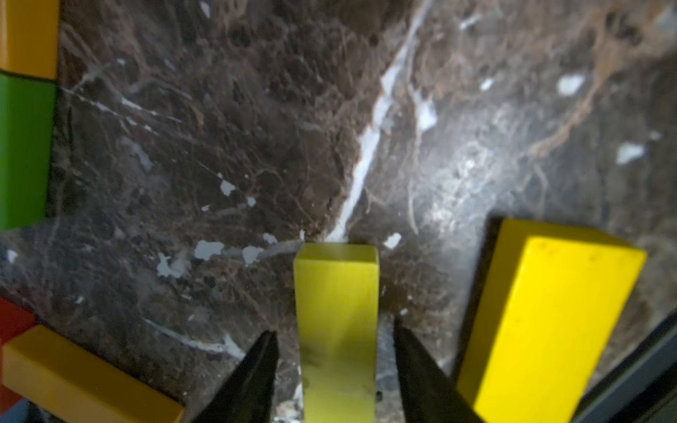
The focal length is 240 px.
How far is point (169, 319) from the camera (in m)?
0.12
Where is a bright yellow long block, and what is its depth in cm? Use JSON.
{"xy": [542, 322], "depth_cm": 7.1}
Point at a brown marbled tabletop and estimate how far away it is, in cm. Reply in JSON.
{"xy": [219, 128], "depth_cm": 8.7}
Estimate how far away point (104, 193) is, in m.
0.10
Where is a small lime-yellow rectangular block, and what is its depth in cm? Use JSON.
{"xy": [335, 286], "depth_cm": 7.8}
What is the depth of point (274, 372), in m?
0.07
